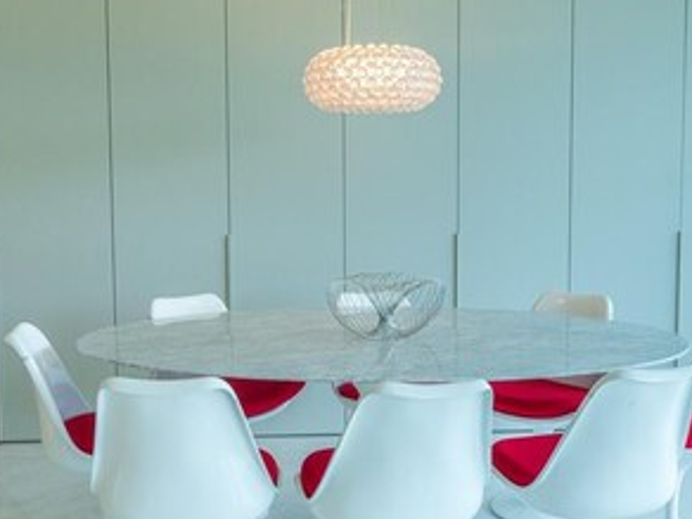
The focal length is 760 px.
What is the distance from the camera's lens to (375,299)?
7.92 ft

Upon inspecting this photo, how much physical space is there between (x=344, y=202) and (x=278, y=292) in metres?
0.55

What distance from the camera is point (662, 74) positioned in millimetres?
3769

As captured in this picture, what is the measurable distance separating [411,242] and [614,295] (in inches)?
42.0

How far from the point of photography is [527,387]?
2825 mm

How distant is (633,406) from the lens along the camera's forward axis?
1.81m

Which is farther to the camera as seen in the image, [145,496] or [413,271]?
[413,271]

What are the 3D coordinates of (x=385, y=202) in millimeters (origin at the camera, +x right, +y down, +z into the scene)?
(192, -282, 3756)

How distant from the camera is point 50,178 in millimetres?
3647

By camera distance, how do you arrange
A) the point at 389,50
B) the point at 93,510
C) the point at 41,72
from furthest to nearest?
1. the point at 41,72
2. the point at 93,510
3. the point at 389,50

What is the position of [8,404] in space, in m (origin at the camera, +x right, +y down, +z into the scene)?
(-1.65, 0.70, 3.74)

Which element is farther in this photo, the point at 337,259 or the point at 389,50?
the point at 337,259

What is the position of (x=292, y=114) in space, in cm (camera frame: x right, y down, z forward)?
(-26, -70, 368)

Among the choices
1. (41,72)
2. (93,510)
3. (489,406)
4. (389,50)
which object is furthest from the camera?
(41,72)

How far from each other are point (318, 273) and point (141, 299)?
0.88 metres

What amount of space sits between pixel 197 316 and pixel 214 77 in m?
1.36

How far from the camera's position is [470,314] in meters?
2.88

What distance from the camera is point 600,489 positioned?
1878 millimetres

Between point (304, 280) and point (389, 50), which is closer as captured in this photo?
point (389, 50)

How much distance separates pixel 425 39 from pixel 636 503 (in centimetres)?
247

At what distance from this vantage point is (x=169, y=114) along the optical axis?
366cm

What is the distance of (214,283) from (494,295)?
1.39 metres

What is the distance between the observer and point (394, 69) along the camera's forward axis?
2.46 metres
